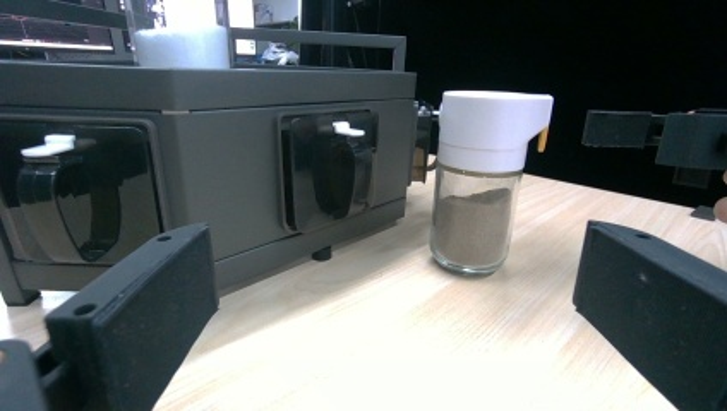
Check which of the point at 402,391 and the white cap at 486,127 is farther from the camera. The white cap at 486,127.
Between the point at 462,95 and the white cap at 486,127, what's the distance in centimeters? Around 2.6 cm.
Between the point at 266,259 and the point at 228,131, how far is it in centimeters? Around 9.1 cm.
